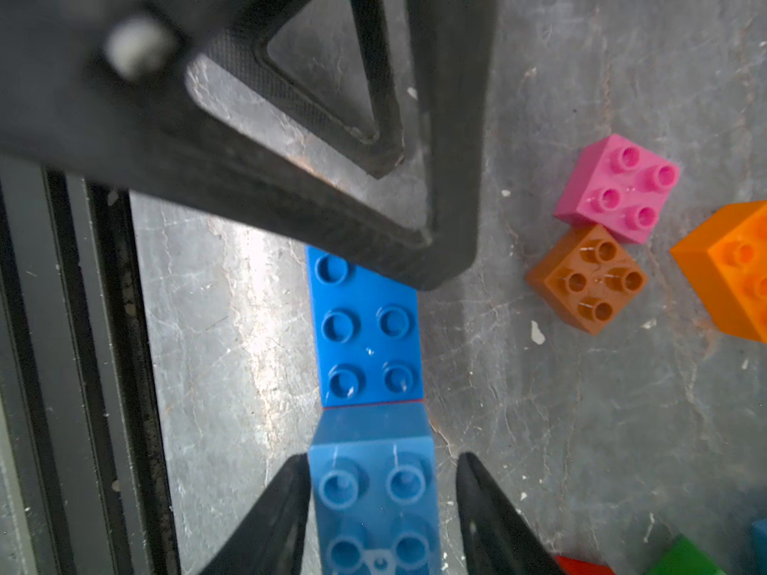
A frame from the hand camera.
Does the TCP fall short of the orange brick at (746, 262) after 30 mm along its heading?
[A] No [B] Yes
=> [B] Yes
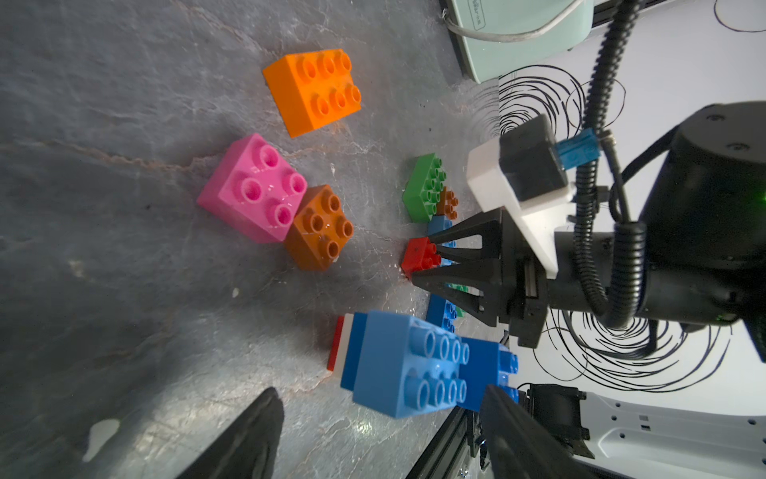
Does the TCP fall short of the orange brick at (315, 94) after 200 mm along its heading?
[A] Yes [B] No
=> [B] No
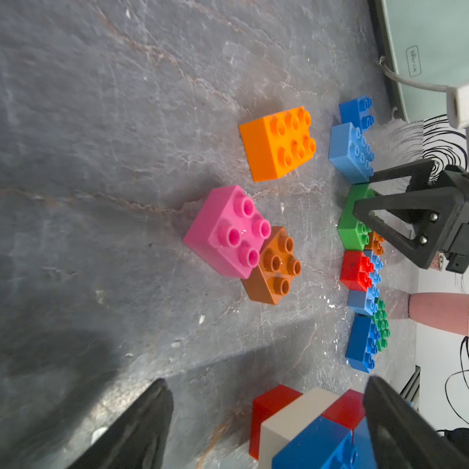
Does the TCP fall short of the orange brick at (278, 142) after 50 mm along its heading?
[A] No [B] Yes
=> [B] Yes
